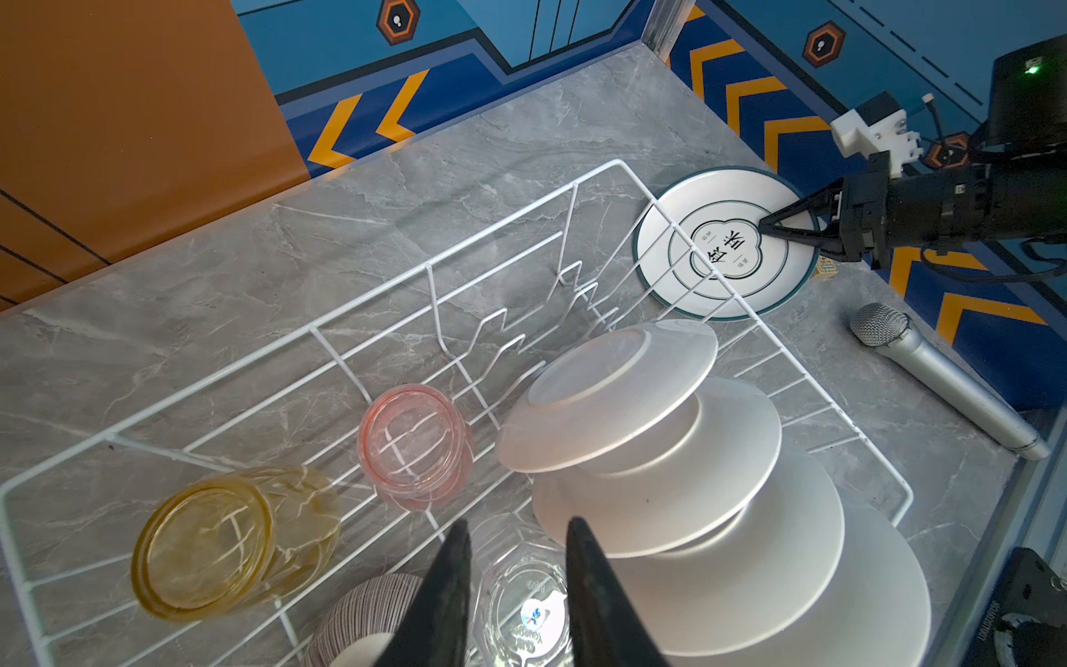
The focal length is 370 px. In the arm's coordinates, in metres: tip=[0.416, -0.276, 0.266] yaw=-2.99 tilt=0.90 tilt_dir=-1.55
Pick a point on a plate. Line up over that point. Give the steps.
Plate: pixel (664, 487)
Spot straight below the gripper: (471, 519)
Gap right in the picture ~ 0.103 m
Gap up in the picture ~ 0.016 m
Picture right, in the arm's axes = (cos(yaw), sin(yaw)) = (cos(-2.99), sin(-2.99)) = (-0.989, -0.151)
Picture up, in the arm's axes = (-sin(yaw), cos(yaw)) = (0.151, -0.989)
Move = gap right * picture right + gap up * picture up = 0.103 * (-0.989, -0.151) + 0.016 * (0.151, -0.989) = (-0.099, -0.031) m
Goal = tip + move = (0.416, -0.276) + (-0.099, -0.031) = (0.317, -0.307) m
Distance to move = sqrt((-0.099)**2 + (-0.031)**2) = 0.104 m
Lined up before moving (within 0.02 m)? 0.104 >= 0.02, so no
